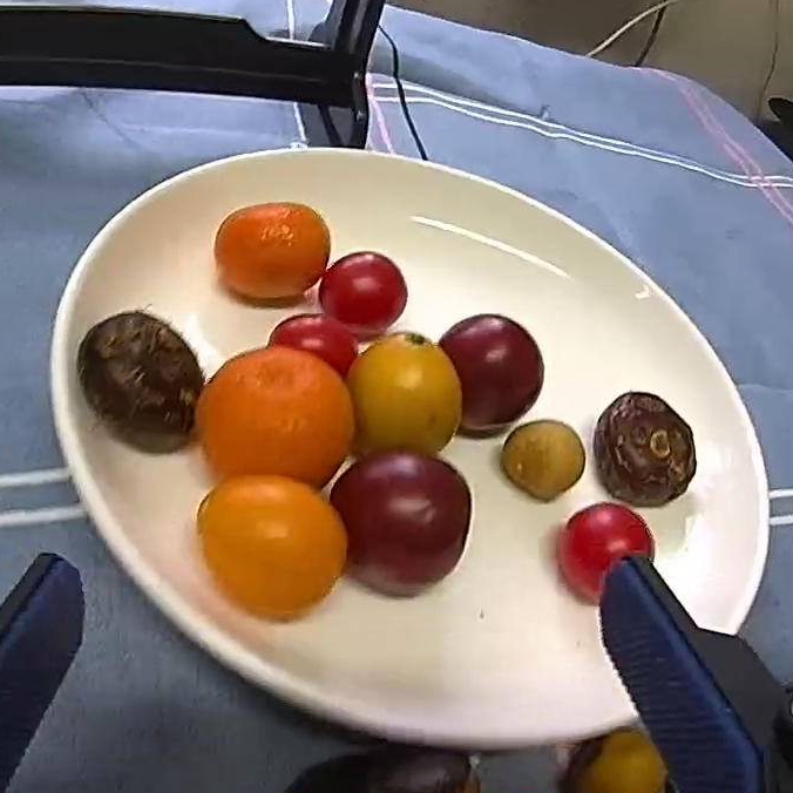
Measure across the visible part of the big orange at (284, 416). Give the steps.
Physical size ≈ 4.4 cm
Opposite edges: (196, 411), (354, 420)
Size in the image = √((354 - 196)² + (420 - 411)²) = 158 px
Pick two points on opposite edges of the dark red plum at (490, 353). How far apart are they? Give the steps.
Physical size ≈ 3.8 cm
Opposite edges: (480, 315), (510, 424)
Size in the image = √((510 - 480)² + (424 - 315)²) = 113 px
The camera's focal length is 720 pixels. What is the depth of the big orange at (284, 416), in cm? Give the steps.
Depth = focal length × physical size / size in the image = 720 × 4.4 / 158 = 20.1 cm
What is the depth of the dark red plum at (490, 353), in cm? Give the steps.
Depth = focal length × physical size / size in the image = 720 × 3.8 / 113 = 24.2 cm
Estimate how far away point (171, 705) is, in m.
0.169
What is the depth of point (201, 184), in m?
0.273
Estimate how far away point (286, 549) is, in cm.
17.0
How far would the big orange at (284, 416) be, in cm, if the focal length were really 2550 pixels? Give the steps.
Depth = focal length × physical size / size in the image = 2550 × 4.4 / 158 = 71.0 cm
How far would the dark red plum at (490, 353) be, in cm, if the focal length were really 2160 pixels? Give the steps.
Depth = focal length × physical size / size in the image = 2160 × 3.8 / 113 = 72.6 cm
